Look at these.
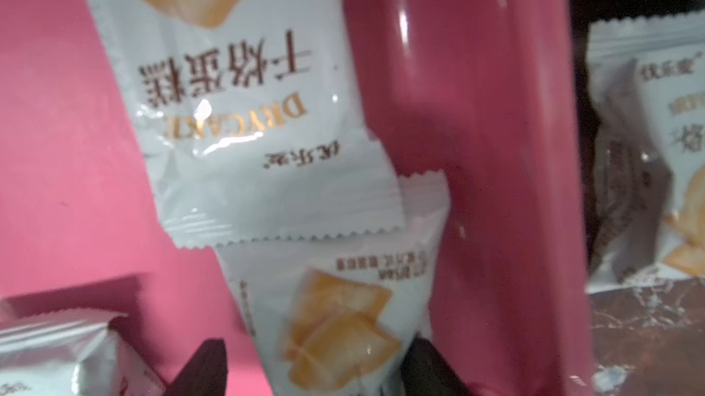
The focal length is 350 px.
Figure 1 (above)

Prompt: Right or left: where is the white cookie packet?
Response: Right.

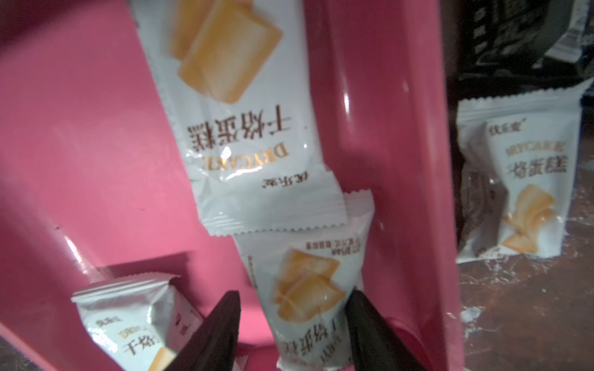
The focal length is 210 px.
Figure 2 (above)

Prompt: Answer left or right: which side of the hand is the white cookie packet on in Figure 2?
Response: Right.

